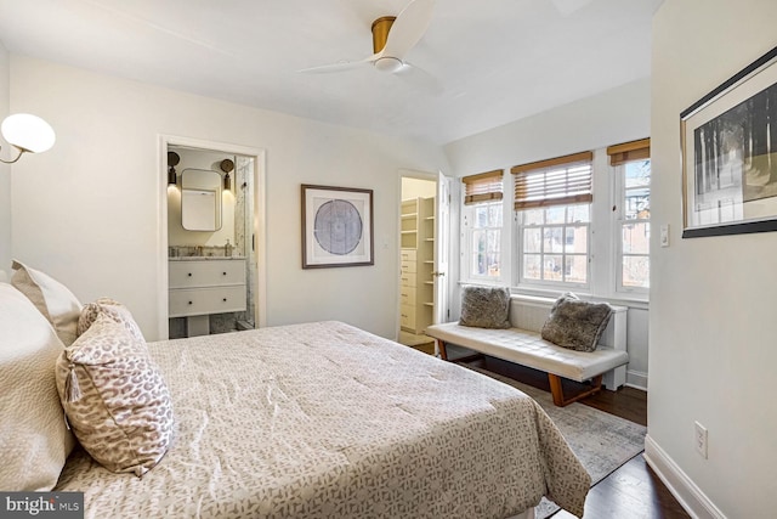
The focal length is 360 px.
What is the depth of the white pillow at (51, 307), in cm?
132.3
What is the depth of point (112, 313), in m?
1.319
